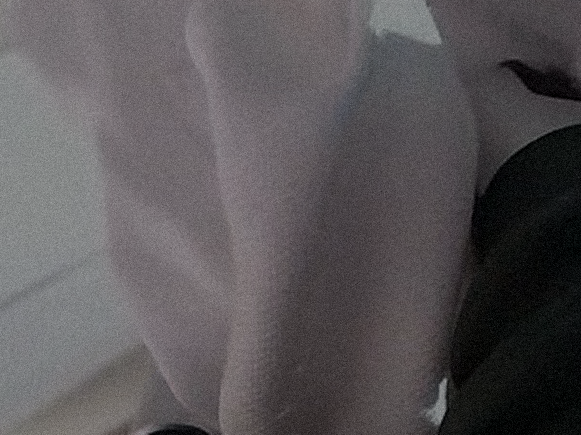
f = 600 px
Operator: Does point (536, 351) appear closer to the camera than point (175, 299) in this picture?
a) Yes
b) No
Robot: a)
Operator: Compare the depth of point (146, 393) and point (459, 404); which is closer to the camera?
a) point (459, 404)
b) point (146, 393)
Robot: a)
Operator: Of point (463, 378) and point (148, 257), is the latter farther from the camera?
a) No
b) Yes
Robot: b)
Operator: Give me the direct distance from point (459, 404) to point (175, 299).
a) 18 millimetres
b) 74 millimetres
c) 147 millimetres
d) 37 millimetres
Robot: b)
